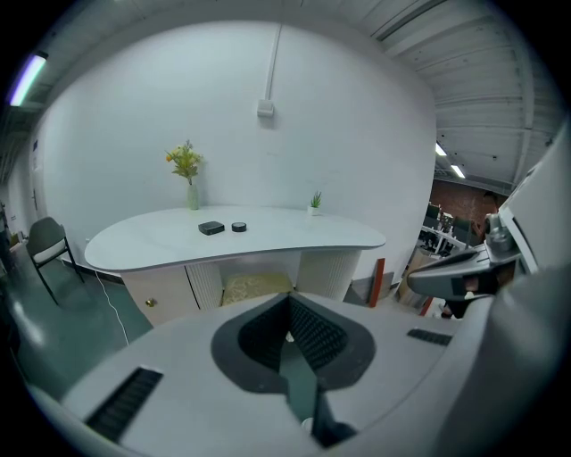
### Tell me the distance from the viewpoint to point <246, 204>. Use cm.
Around 75.4 cm.

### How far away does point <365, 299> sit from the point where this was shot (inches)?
49.2 in from the camera.

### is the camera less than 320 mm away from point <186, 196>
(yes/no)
no

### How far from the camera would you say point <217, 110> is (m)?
About 0.518 m.

